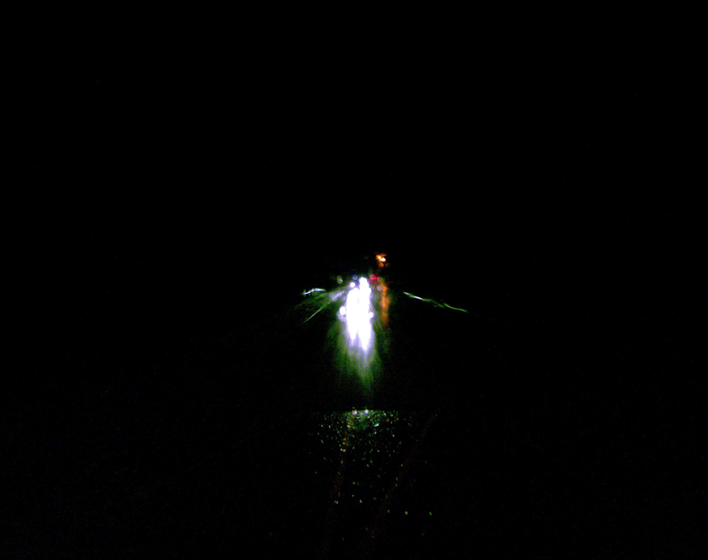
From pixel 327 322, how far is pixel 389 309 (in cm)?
447

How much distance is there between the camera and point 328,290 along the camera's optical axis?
3423 centimetres

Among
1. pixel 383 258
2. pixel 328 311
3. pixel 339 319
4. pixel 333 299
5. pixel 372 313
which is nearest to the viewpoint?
pixel 339 319

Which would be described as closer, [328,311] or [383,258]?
[328,311]

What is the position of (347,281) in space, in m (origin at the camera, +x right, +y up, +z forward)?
(-2.13, 0.41, 67.13)

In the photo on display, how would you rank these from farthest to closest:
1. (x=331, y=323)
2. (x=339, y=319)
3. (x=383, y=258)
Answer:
(x=383, y=258) → (x=339, y=319) → (x=331, y=323)

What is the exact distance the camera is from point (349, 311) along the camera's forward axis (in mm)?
13362

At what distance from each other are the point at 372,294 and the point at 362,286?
39.9 feet

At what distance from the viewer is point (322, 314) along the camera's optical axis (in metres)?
12.3

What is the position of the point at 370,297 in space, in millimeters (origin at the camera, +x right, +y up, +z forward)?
(1323, -1312, 21817)

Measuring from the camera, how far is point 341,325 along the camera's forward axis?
9.30 m

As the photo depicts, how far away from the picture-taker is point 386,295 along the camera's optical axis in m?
24.3

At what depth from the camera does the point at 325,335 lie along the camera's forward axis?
25.3 ft

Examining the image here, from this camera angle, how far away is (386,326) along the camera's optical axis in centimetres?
884

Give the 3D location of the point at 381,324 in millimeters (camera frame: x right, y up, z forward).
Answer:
(981, -1543, 9309)

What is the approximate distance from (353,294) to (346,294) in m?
0.67

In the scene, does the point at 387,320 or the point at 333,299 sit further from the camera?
the point at 333,299

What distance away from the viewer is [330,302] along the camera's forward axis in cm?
1814

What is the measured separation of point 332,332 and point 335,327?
3.01 ft

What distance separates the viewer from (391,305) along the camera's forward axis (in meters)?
15.8

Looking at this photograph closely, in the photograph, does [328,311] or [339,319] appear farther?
[328,311]

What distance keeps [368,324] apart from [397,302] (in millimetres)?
8140

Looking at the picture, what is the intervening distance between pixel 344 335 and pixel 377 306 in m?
7.68
